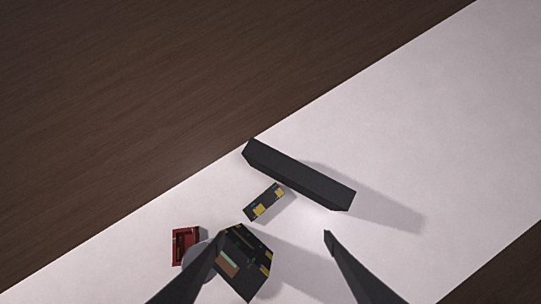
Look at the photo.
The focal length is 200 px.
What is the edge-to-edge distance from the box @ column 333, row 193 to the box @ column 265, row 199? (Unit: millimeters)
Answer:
7 mm
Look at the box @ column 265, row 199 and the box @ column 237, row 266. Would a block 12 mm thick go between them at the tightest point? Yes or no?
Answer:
yes
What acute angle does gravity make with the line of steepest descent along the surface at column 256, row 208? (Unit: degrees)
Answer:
90°
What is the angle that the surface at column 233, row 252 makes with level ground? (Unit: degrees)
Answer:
0°
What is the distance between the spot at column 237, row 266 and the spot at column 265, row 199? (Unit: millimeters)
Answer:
190 mm
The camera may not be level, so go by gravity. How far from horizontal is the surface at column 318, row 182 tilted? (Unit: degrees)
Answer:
0°
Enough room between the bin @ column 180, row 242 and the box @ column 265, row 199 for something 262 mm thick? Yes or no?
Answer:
no
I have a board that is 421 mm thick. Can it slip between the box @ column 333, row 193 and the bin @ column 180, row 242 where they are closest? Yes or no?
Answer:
no
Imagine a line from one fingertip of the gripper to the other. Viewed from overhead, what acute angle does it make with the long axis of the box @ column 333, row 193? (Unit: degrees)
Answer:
30°
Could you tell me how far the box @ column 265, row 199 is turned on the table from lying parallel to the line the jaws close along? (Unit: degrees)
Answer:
39°
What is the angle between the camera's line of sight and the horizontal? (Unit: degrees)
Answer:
74°
